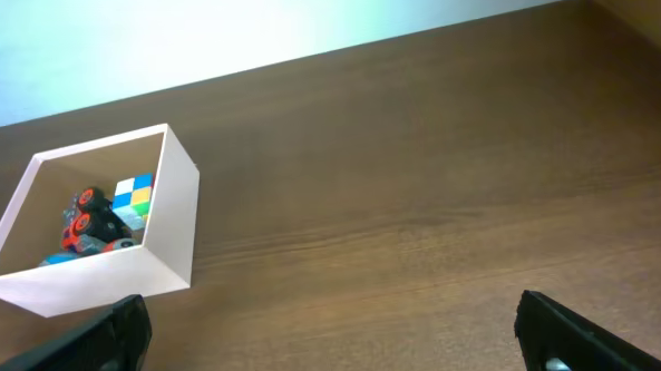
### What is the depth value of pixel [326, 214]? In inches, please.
The camera is 18.3 inches from pixel [326, 214].

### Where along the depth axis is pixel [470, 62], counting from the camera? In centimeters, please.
61.4 centimeters, roughly.

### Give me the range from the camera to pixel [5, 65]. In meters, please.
I'd estimate 0.631 meters.

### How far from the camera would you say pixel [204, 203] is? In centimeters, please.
That's 50.6 centimeters.

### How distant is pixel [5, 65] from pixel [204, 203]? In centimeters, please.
Best guess: 49.0 centimeters.

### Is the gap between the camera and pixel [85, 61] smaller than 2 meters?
yep

